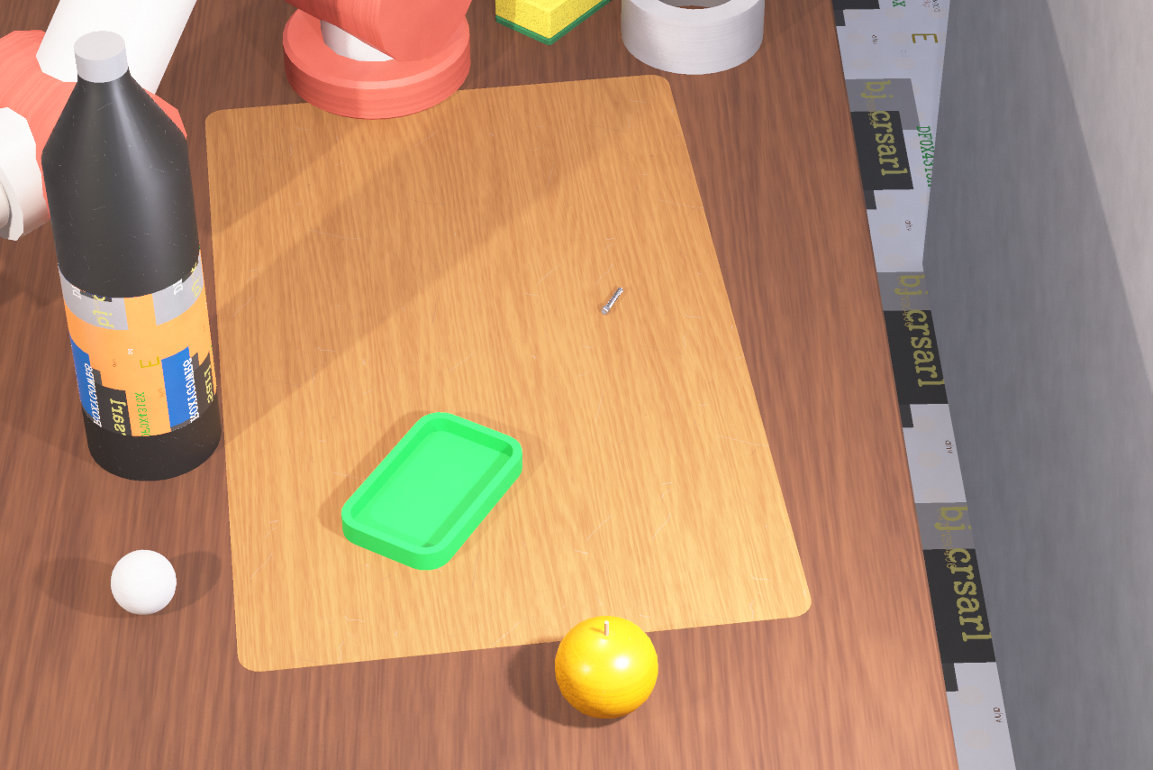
Distance, the spot at <465, 92> to the bolt at <611, 302>? Use m.
Answer:
0.28
What's the camera's distance to the spot at <358, 90>? Use m.
Answer:
2.06
camera to the ball at <143, 582> distance pls
Use m.
Answer:
1.67
In this picture, how far from the camera is the bolt at <611, 302>? Use m.
Answer:
1.91
How far does the camera sit from the bottle at <131, 271>? Use m.
Answer:
1.67
What's the distance to the tray at <431, 490> from the camera position? Use m.
Answer:
1.78
